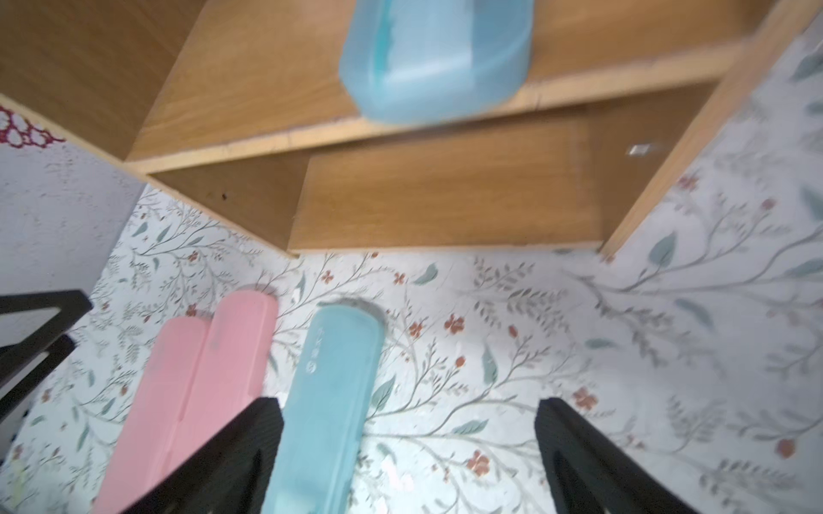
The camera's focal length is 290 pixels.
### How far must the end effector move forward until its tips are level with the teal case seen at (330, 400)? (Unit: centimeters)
About 11.1 centimeters.

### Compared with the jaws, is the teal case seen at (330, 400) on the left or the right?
Left.

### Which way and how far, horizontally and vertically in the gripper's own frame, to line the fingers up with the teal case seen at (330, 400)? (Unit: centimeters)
Left 7.0 centimeters, then down 13.5 centimeters.

